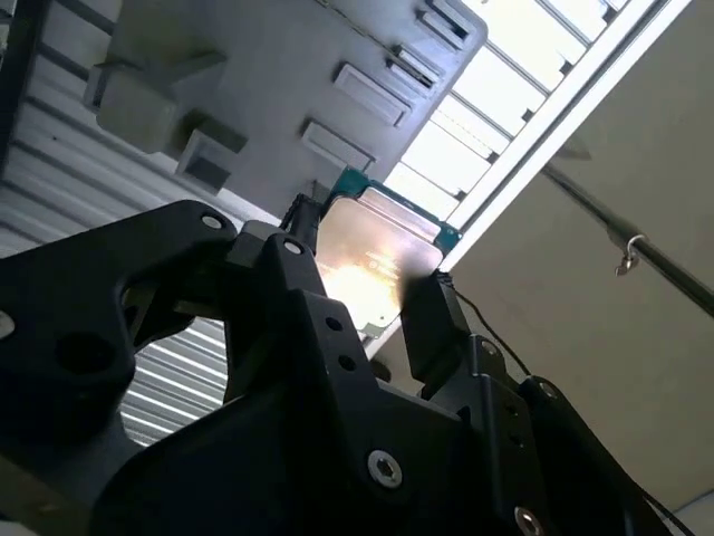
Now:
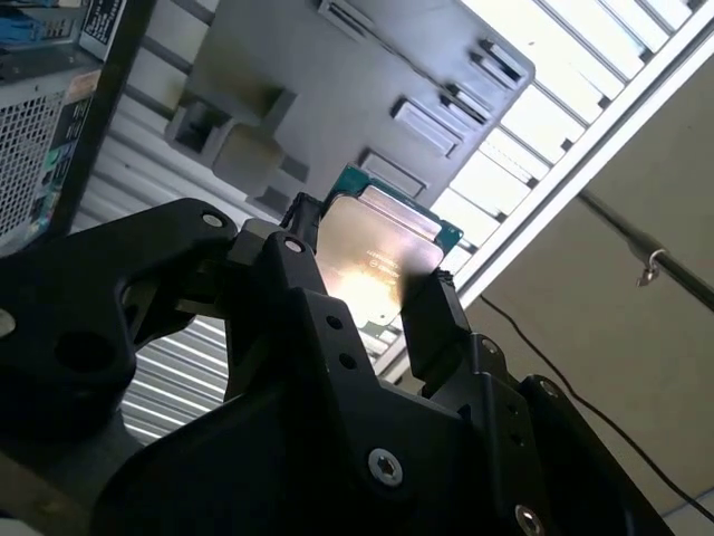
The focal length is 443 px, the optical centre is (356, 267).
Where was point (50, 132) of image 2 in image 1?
out of view
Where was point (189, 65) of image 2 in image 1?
[111, 23]
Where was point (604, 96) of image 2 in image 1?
[565, 61]
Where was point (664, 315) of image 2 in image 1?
[657, 313]
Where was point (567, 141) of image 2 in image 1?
[528, 111]
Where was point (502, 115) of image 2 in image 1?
[454, 81]
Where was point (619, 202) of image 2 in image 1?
[610, 197]
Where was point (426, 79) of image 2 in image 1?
[368, 39]
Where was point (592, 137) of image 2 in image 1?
[555, 107]
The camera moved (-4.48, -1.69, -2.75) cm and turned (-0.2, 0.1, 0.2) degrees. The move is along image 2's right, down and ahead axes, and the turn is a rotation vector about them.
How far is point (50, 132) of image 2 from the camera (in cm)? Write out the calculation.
Same point in image 1: out of view, so can't triangulate
Depth ≈ 28.9 cm
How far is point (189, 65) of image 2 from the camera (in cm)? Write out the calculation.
Same point in image 1: (111, 23)
Lens distortion: small
With the camera's turn undone = (111, 23) rotated by (0.2, -0.1, -0.2) degrees = (109, 22)
Parallax in x = 109 - 189 = -80 px
Pixels from centre = 109 - 356 = -247 px
Depth = (focal length · move right - pixels from centre · move ahead) / parallax = (443 · (-4.48) - (-247) · (-2.75)) / (-80) = (-1984.64 - 679.25) / (-80) = -2663.89 / (-80) = 33.3 cm
